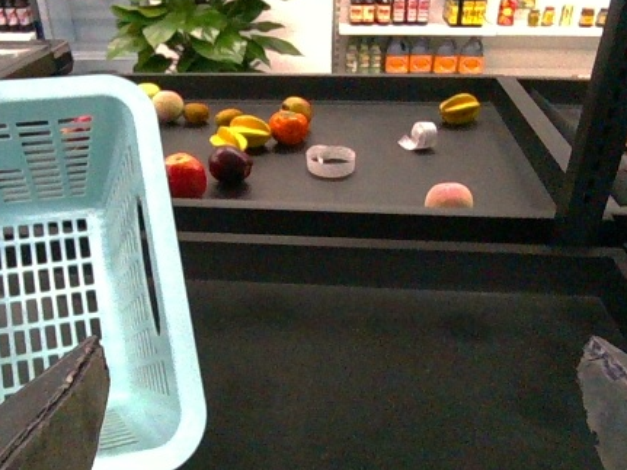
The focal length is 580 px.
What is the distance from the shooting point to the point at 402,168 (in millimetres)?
1148

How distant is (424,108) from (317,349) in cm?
87.3

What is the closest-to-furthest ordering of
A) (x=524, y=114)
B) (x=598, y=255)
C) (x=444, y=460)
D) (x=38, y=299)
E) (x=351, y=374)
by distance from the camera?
(x=38, y=299), (x=444, y=460), (x=351, y=374), (x=598, y=255), (x=524, y=114)

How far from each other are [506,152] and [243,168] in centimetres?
54.7

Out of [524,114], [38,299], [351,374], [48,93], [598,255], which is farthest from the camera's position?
[524,114]

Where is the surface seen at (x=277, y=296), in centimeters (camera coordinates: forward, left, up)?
(80.6, 5.1, -8.4)

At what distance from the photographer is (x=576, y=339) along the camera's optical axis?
74.4 centimetres

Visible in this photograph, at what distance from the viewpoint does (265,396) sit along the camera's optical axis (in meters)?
0.66

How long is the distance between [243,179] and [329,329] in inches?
17.23

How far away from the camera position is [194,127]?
1.32 metres

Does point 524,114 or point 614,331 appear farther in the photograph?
point 524,114

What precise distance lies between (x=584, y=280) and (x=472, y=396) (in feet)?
0.88

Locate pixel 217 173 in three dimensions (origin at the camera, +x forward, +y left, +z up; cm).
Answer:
(108.3, 18.1, 11.5)

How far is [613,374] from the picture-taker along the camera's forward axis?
3.62 inches

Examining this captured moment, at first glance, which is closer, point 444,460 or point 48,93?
point 48,93

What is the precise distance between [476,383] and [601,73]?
401 millimetres

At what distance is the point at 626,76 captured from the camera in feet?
2.31

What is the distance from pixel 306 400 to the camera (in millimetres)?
651

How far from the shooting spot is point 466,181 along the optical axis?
110.3 cm

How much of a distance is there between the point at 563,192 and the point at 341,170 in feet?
1.41

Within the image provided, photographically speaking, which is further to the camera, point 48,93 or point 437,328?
point 437,328

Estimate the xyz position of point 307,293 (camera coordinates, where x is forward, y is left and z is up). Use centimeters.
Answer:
(81.1, 0.9, -8.1)

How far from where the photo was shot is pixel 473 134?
128.4 cm
